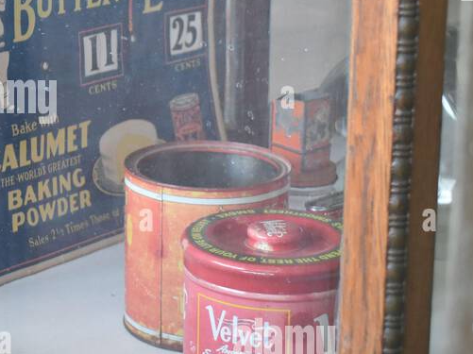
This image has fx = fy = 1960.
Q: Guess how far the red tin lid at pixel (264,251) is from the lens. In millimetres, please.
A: 1385 mm.
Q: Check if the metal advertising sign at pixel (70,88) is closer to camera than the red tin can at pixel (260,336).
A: No.
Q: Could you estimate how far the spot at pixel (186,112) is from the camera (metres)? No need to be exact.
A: That's 1.60 m.
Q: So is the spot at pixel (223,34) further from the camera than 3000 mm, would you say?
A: No.
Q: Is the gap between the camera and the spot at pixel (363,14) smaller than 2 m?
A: Yes.
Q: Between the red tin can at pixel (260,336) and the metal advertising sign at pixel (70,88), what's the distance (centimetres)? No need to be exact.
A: They're about 35 cm apart.
